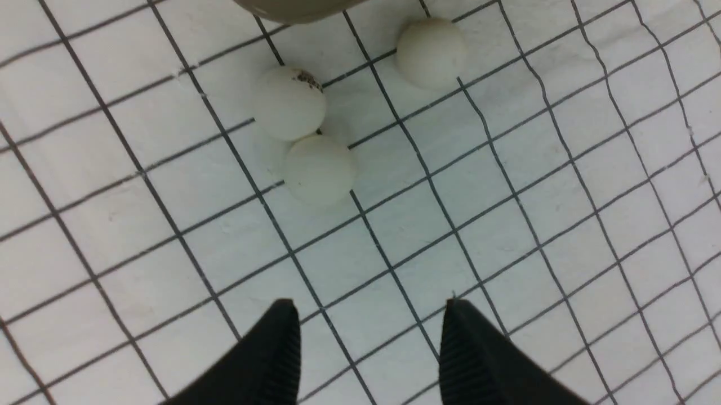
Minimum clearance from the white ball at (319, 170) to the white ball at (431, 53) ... 5.6 centimeters
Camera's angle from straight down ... 14 deg
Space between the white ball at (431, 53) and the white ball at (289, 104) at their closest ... 5.1 centimeters
